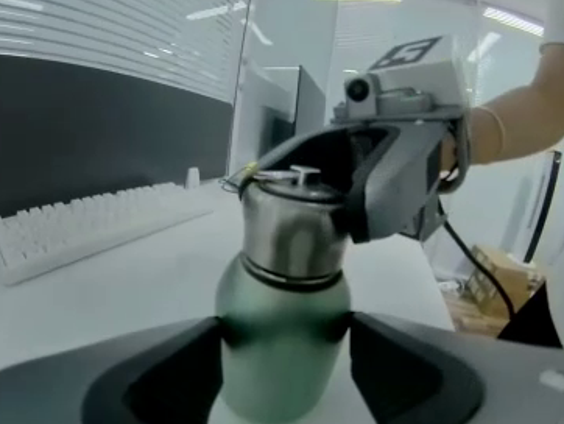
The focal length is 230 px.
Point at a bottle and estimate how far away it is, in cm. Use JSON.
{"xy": [284, 306], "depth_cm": 7.9}
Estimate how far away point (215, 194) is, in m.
0.606
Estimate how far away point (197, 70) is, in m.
0.570
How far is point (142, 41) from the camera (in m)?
0.398
